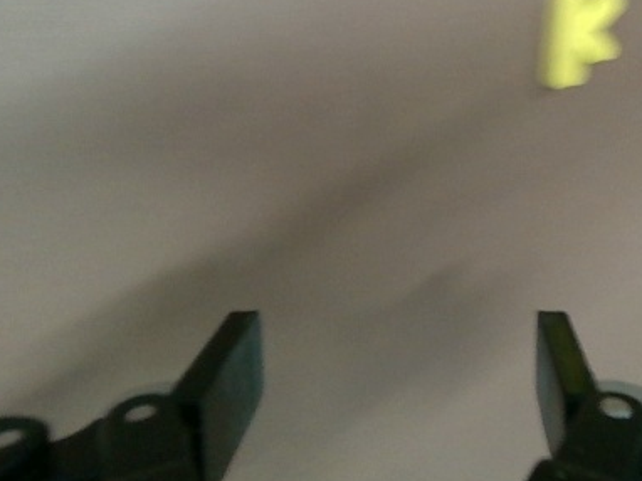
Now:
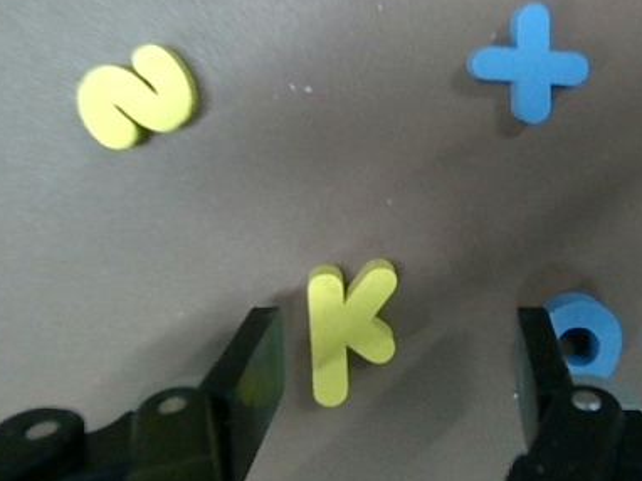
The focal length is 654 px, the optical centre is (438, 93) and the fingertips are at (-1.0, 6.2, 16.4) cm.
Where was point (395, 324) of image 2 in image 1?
[621, 35]
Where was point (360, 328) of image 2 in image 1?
[599, 34]
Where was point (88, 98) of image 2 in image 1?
out of view
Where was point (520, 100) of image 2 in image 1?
out of view
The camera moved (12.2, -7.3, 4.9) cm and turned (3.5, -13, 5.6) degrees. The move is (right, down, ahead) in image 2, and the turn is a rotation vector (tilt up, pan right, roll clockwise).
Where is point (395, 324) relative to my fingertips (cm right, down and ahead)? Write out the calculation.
Same point in image 1: (621, 35)
Lens distortion: small
Corrected for the turn = (621, 35) rotated by (-3.5, 13, -5.6) degrees = (788, 45)
Disparity in x = 788 - 395 = 393 px
Pixels from centre = 788 - 438 = 350 px
Depth = (focal length · move right - pixels from centre · move ahead) / disparity = (654 · 12.2 - 350 · 4.9) / 393 = (7978.8 - 1715) / 393 = 6263.8 / 393 = 15.9 cm
Right of the camera = (x - centre x) · depth / focal length = (395 - 438) · 15.9 / 654 = -1.0 cm
Down from the camera = (y - centre y) · depth / focal length = (324 - 93) · 15.9 / 654 = 5.6 cm
Offset = (right, down, depth) - fingertips = (-1.0, 5.6, 15.9) - (-1.0, 6.2, 16.4) = (0.0, -0.6, -0.5) cm
Would the fingertips close on that exact spot? yes
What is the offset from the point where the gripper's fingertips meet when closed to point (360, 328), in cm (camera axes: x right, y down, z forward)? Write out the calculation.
Same point in image 1: (599, 34)
Lens distortion: small
Corrected for the turn = (599, 34) rotated by (-3.5, 13, -5.6) degrees = (762, 47)
Disparity in x = 762 - 360 = 402 px
Pixels from centre = 762 - 438 = 324 px
Depth = (focal length · move right - pixels from centre · move ahead) / disparity = (654 · 12.2 - 324 · 4.9) / 402 = (7978.8 - 1587.6) / 402 = 6391.2 / 402 = 15.9 cm
Right of the camera = (x - centre x) · depth / focal length = (360 - 438) · 15.9 / 654 = -1.9 cm
Down from the camera = (y - centre y) · depth / focal length = (328 - 93) · 15.9 / 654 = 5.7 cm
Offset = (right, down, depth) - fingertips = (-1.9, 5.7, 15.9) - (-1.0, 6.2, 16.4) = (-0.9, -0.5, -0.5) cm
Would the fingertips close on that exact spot? yes
